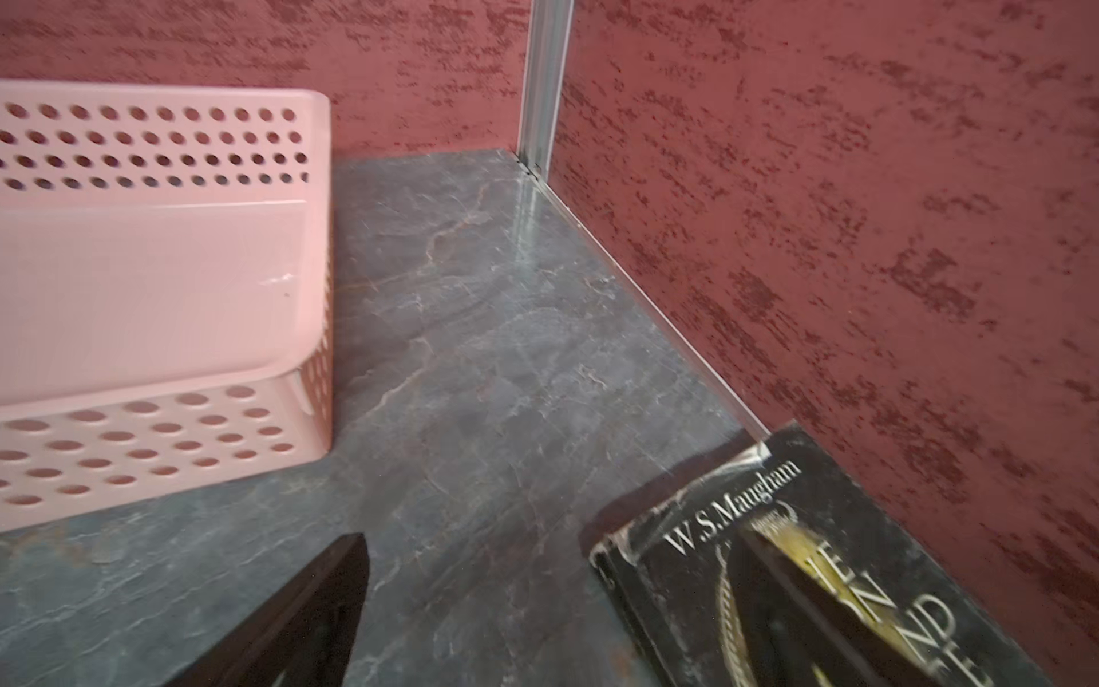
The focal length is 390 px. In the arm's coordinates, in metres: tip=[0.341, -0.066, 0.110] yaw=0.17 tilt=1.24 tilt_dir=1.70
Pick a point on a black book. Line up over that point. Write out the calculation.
Black book: pixel (686, 585)
Where the gripper would land: (516, 637)
Error right in the image ≈ 0.075 m
Error up in the image ≈ 0.017 m
Image right, in the arm's axes = (cos(yaw), sin(yaw)) = (cos(0.17), sin(0.17)) = (0.986, 0.169)
Image up, in the arm's axes = (-sin(yaw), cos(yaw)) = (-0.169, 0.986)
Move = error right × image right + error up × image up = 0.075 × (0.986, 0.169) + 0.017 × (-0.169, 0.986) = (0.071, 0.029) m
Target = tip + move = (0.341, -0.066) + (0.071, 0.029) = (0.412, -0.037) m
Length of the move = √(0.071² + 0.029²) = 0.077 m
Lined up before the move (within 0.02 m)? 0.077 ≥ 0.02, so no
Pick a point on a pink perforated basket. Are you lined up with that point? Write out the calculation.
Pink perforated basket: pixel (147, 446)
Where the gripper would land: (516, 637)
Error right in the image ≈ -0.153 m
Error up in the image ≈ 0.047 m
Image right, in the arm's axes = (cos(yaw), sin(yaw)) = (cos(0.17), sin(0.17)) = (0.986, 0.169)
Image up, in the arm's axes = (-sin(yaw), cos(yaw)) = (-0.169, 0.986)
Move = error right × image right + error up × image up = -0.153 × (0.986, 0.169) + 0.047 × (-0.169, 0.986) = (-0.159, 0.020) m
Target = tip + move = (0.341, -0.066) + (-0.159, 0.020) = (0.182, -0.046) m
Length of the move = √((-0.159)² + 0.020²) = 0.160 m
Lined up (within 0.02 m)? 0.160 ≥ 0.02, so no
